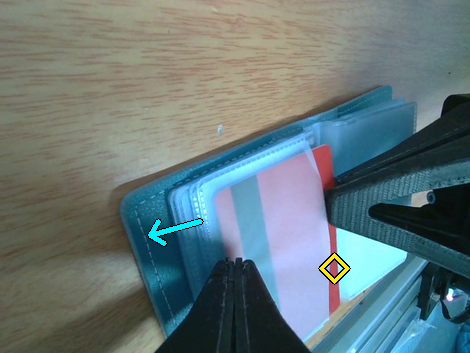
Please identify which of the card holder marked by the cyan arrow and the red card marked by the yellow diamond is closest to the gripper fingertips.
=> the card holder
